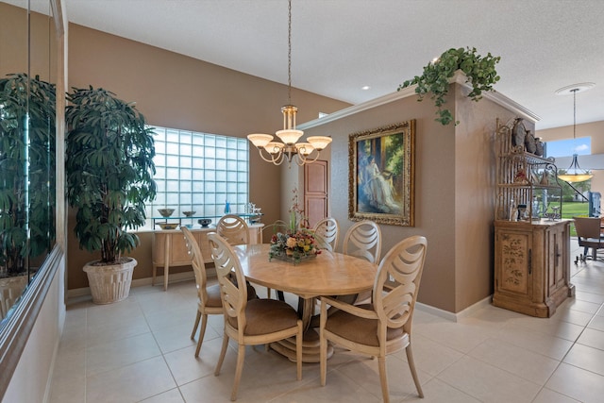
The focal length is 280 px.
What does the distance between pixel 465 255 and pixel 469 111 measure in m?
1.54

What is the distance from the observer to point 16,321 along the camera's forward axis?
37.7 inches

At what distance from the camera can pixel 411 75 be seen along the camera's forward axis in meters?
4.94

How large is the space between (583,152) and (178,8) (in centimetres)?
1016

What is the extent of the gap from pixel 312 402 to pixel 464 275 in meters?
2.15

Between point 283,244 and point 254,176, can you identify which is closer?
point 283,244

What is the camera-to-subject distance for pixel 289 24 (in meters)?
3.36

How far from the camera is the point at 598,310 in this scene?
3.15 meters

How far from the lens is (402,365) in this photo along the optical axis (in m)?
2.12

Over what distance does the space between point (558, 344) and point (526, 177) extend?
1.82 metres

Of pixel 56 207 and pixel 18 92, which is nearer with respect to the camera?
pixel 18 92

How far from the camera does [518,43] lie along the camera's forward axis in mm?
3779

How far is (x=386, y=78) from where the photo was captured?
515 centimetres

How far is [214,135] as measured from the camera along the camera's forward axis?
4.73 m

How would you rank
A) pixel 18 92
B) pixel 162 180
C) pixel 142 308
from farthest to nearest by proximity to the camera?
pixel 162 180, pixel 142 308, pixel 18 92

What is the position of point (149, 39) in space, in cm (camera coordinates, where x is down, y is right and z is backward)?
(-229, -215, -397)

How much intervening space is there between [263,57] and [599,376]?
16.5 ft

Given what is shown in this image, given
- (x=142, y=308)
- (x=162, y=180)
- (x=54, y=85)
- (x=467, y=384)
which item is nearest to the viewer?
(x=467, y=384)

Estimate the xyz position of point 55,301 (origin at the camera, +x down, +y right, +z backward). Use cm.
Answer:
(79, -195, -222)

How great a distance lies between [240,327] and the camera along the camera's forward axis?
1.77 metres

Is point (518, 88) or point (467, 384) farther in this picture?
point (518, 88)

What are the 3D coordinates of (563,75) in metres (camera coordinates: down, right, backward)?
(-2.11, 4.40, -4.74)

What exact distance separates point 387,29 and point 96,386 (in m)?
4.60
